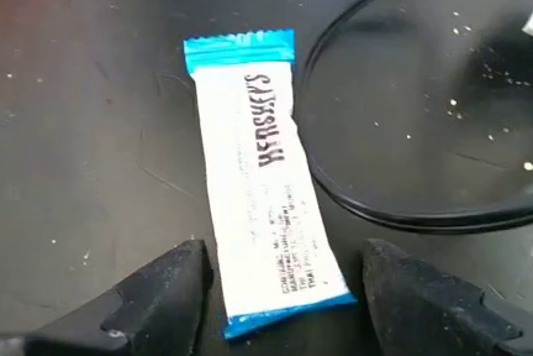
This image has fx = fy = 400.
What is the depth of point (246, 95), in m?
0.111
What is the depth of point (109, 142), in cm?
12.0
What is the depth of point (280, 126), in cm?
10.7
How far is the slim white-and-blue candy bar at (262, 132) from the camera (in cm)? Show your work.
Physical size ≈ 7.9 cm
Edge pixels: (248, 33), (289, 315)
Size in pixels = √((289 − 248)² + (315 − 33)²) = 285 px
Distance from the camera = focal length × physical size / size in pixels = 400 × 7.9 / 285 = 11.1 cm
